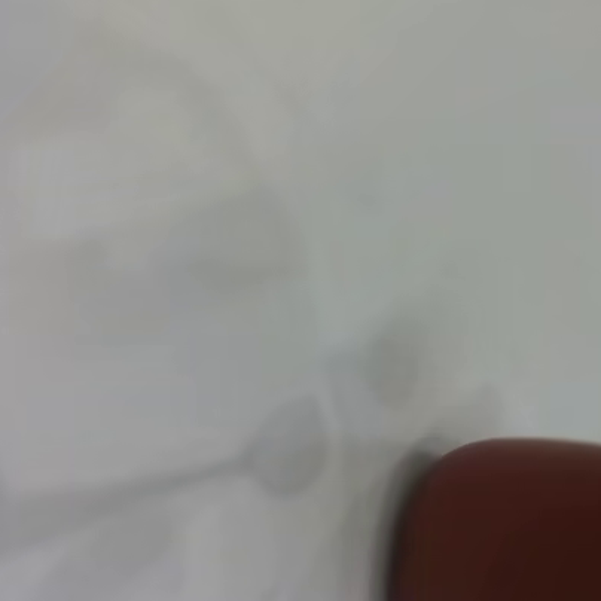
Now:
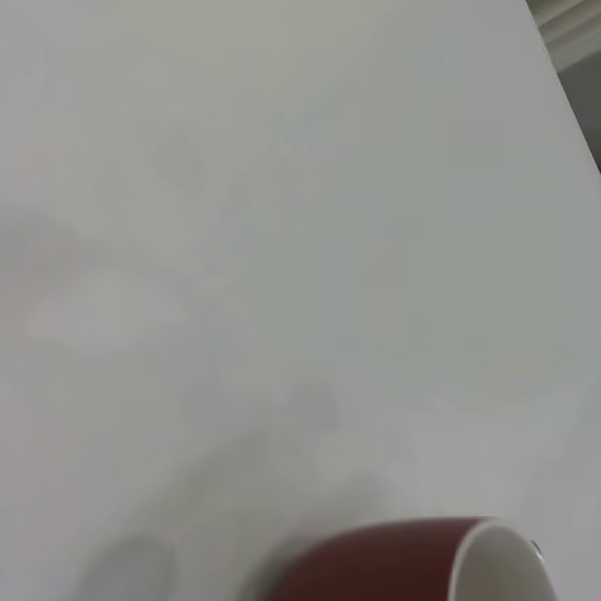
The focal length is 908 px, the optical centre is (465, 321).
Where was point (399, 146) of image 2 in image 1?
[554, 70]
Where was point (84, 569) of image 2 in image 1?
[279, 397]
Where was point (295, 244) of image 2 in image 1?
[472, 132]
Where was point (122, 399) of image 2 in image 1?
[330, 232]
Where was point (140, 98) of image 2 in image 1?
out of view
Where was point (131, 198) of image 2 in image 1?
[364, 26]
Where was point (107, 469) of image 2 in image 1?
[310, 300]
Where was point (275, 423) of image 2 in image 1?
[435, 308]
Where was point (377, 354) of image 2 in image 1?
[512, 271]
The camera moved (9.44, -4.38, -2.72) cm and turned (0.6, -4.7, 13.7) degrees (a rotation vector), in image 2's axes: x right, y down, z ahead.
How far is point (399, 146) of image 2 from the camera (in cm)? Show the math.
In image 1: (554, 70)
Lens distortion: small
With the camera's turn undone = (554, 70) rotated by (-0.6, 4.7, -13.7) degrees = (567, 55)
Parallax in x = 567 - 399 = 168 px
Pixels from centre = 567 - 465 = 102 px
Depth = (focal length * move right - pixels from centre * move ahead) / parallax = (908 * 9.44 - 102 * (-2.72)) / 168 = (8571.52 - (-277.44)) / 168 = 8848.96 / 168 = 52.7 cm
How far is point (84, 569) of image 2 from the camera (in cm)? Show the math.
In image 1: (279, 397)
Lens distortion: small
With the camera's turn undone = (279, 397) rotated by (-0.6, 4.7, -13.7) degrees = (379, 438)
Parallax in x = 379 - 84 = 295 px
Pixels from centre = 379 - 465 = -86 px
Depth = (focal length * move right - pixels from centre * move ahead) / parallax = (908 * 9.44 - (-86) * (-2.72)) / 295 = (8571.52 - 233.92) / 295 = 8337.6 / 295 = 28.3 cm
